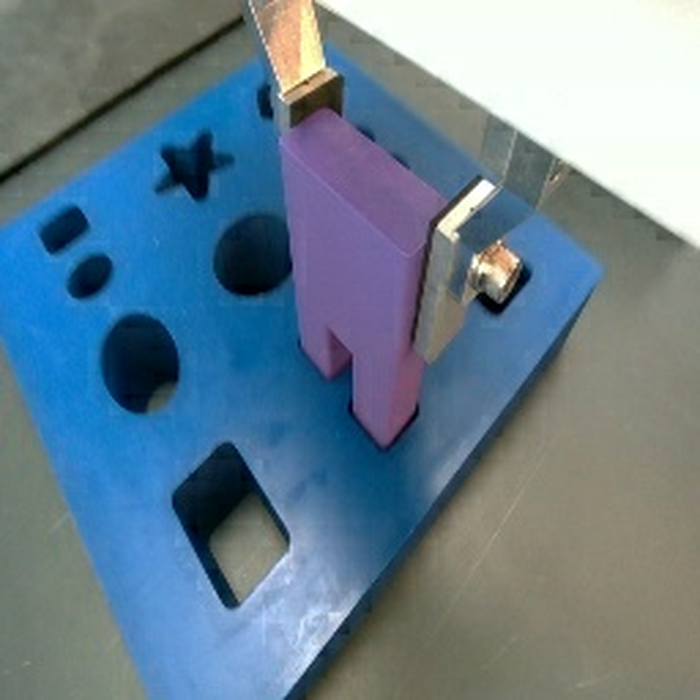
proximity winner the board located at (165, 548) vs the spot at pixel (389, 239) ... The spot at pixel (389, 239)
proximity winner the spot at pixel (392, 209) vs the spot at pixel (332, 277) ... The spot at pixel (392, 209)
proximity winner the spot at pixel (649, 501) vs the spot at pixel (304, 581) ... The spot at pixel (304, 581)
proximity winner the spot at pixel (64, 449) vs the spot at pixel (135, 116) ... The spot at pixel (64, 449)
